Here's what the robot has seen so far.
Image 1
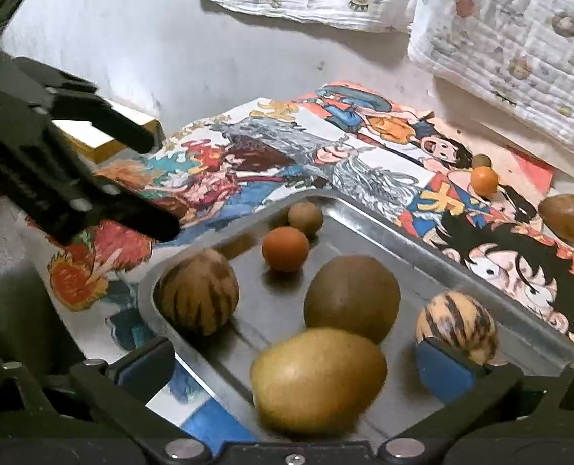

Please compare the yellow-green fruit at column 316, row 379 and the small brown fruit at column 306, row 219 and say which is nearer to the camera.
The yellow-green fruit.

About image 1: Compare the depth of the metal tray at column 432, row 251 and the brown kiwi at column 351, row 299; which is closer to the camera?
The brown kiwi.

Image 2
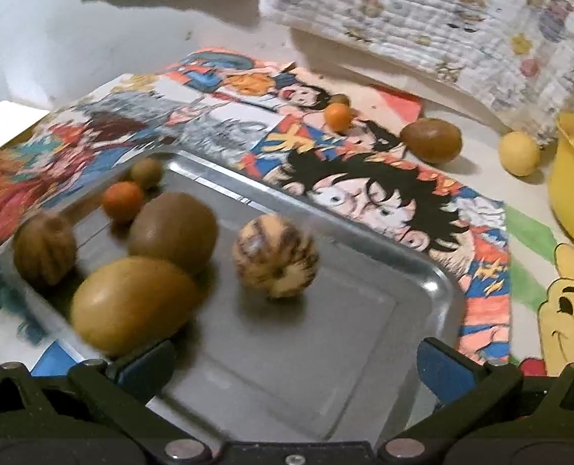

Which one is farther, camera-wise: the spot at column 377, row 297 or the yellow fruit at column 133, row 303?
The spot at column 377, row 297.

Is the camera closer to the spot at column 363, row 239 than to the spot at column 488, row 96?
Yes.

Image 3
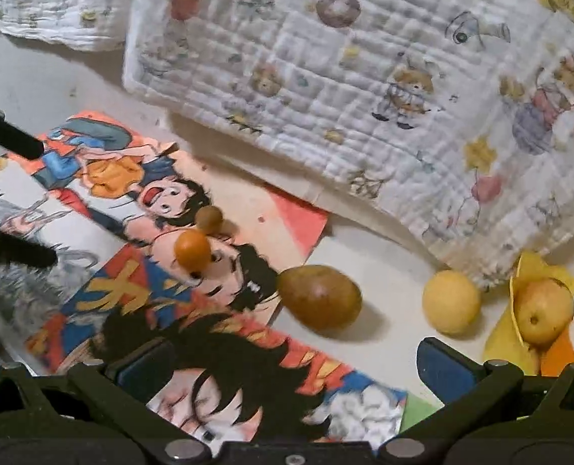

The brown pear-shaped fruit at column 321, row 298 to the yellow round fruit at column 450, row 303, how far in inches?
Approx. 5.1 in.

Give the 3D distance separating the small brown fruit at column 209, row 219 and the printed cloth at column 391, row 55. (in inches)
Approx. 8.5 in.

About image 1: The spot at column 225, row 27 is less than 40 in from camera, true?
Yes.

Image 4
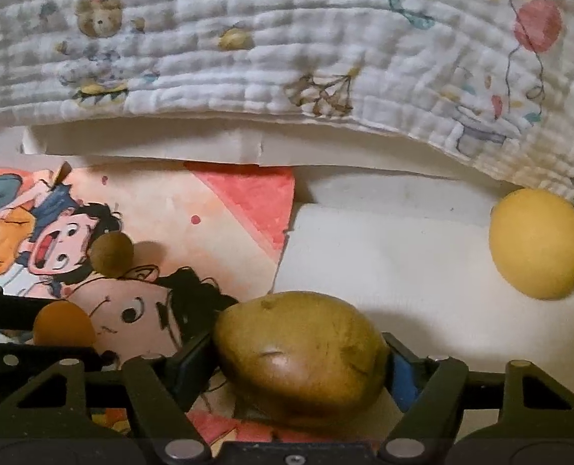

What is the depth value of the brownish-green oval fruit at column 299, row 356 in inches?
Approx. 4.2 in.

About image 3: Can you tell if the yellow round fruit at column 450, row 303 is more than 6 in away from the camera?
Yes.

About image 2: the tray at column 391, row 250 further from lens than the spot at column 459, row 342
Yes.

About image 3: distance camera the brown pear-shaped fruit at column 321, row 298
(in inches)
Approx. 10.8 in.

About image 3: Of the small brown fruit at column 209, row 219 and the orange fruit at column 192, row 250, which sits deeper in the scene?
The small brown fruit.

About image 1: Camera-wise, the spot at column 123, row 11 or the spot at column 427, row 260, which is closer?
The spot at column 427, row 260.

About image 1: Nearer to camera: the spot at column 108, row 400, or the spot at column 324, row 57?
The spot at column 108, row 400.

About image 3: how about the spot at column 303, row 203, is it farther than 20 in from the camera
No.

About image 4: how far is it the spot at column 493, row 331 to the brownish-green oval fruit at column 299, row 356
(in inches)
Approx. 4.6 in.

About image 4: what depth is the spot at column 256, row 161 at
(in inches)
Approx. 8.7 in.

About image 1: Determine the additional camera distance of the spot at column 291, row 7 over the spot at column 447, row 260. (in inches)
Approx. 11.0 in.

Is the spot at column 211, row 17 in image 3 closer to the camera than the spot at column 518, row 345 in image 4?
No.

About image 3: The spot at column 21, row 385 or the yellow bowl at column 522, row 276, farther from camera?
The yellow bowl at column 522, row 276.

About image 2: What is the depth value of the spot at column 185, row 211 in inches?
Approx. 9.1 in.

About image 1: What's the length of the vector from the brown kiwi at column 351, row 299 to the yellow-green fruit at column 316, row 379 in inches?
Approx. 2.4 in.

